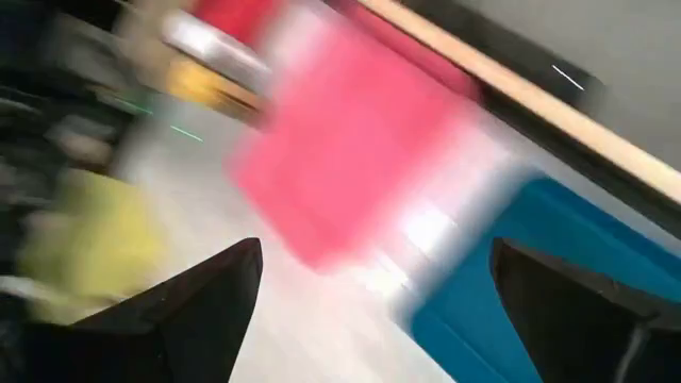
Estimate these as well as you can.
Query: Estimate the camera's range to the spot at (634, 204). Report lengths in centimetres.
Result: That's 29.8 cm.
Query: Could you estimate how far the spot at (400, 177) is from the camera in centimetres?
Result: The depth is 40.5 cm.
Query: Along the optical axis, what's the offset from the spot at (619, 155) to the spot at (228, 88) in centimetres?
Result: 13.3 cm farther.
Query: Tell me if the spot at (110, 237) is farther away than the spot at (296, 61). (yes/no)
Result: Yes.
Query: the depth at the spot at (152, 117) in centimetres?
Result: Looks like 64.2 cm.
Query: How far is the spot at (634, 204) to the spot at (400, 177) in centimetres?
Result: Approximately 21.8 cm.
